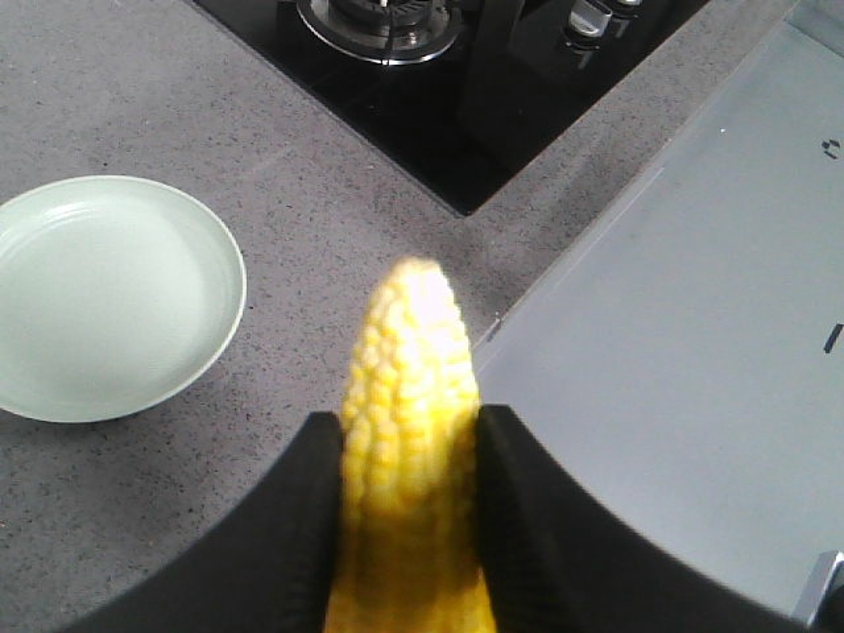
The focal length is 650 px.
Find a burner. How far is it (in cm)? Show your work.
Position in the image: (400, 32)
Endpoints: (313, 32), (458, 32)
Apparent size = 458 − 313 = 145 px
Actual size ≈ 15.4 cm
Depth = focal length × actual size ÷ apparent size = 650 × 15.4 ÷ 145 = 69.0 cm
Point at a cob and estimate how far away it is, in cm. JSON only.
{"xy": [409, 576], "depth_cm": 10.2}
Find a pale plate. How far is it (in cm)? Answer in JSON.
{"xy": [124, 273], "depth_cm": 47.0}
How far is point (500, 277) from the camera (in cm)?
54.4
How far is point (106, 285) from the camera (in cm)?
46.4
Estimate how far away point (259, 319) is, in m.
0.478
